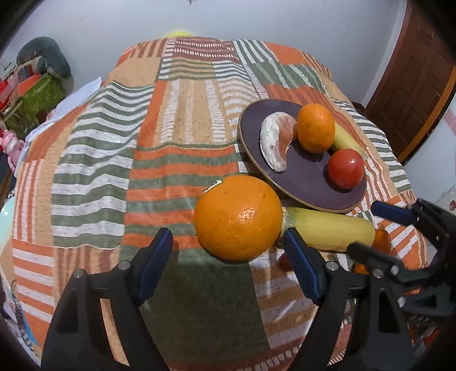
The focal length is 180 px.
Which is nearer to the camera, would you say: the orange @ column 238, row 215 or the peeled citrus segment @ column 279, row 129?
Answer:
the orange
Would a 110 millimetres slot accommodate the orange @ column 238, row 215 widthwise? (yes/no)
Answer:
yes
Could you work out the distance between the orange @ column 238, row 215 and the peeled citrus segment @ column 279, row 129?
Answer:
around 130 millimetres
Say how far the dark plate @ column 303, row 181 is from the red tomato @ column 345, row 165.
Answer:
around 54 millimetres
